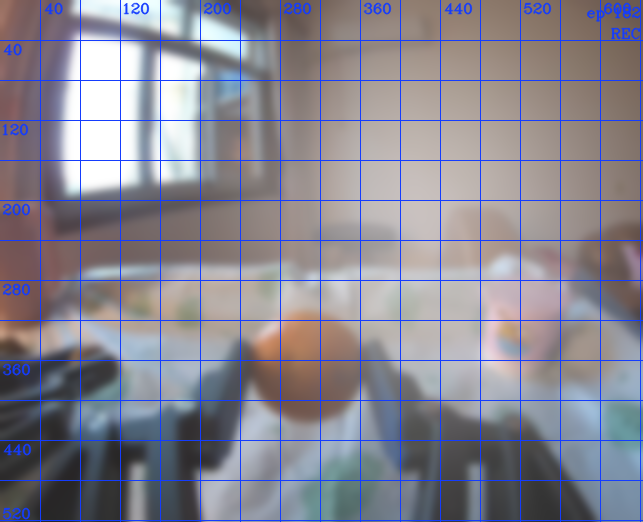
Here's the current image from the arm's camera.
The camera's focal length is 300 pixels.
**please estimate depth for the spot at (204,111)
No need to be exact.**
around 172 centimetres

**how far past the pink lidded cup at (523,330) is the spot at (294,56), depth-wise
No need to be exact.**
around 191 centimetres

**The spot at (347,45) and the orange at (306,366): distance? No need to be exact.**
around 277 centimetres

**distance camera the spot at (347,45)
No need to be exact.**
around 211 centimetres

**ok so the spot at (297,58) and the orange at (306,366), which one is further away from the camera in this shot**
the spot at (297,58)

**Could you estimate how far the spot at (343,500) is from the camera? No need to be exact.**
around 14 centimetres

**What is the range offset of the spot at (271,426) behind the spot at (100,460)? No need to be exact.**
around 17 centimetres

